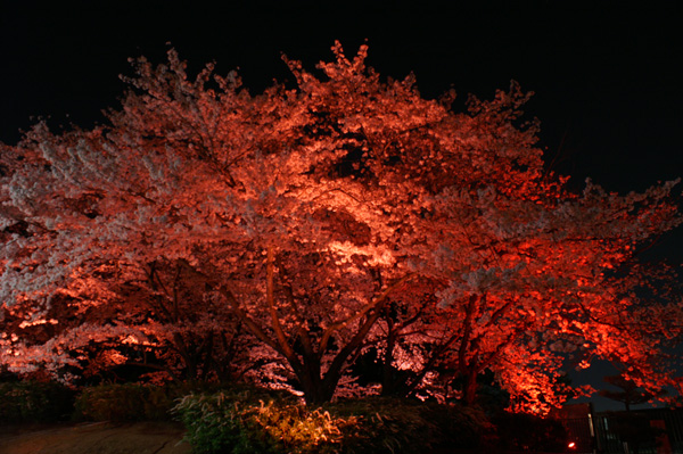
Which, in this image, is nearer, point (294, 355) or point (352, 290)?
point (294, 355)

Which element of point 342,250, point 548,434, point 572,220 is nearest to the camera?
point 572,220

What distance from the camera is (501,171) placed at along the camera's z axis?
1239cm

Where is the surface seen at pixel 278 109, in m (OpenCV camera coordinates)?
(-1.48, -2.74, 11.81)

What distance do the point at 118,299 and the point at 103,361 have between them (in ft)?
10.0

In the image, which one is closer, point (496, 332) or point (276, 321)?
point (276, 321)

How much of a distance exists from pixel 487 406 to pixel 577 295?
42.9ft

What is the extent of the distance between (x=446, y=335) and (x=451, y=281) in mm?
7226

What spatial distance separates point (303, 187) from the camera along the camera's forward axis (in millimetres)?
11070

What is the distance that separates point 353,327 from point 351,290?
2.14 metres

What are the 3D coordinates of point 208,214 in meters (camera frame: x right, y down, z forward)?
(-2.70, -0.25, 10.27)

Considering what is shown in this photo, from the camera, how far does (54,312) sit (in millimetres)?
14703

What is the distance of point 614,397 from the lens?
92.2 feet

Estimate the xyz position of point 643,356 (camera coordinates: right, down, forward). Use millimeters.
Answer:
(6726, 2888, 11234)

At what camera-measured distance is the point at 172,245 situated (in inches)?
380

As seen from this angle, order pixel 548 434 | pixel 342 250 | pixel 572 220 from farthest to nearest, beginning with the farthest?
pixel 548 434
pixel 342 250
pixel 572 220

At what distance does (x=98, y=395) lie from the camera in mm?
10500

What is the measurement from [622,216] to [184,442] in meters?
9.92

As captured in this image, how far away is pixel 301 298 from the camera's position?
1496 cm

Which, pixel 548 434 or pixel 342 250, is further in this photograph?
pixel 548 434

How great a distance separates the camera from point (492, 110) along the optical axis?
1221 cm

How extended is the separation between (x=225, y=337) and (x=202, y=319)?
3.23 m

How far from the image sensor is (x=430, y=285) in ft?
45.2
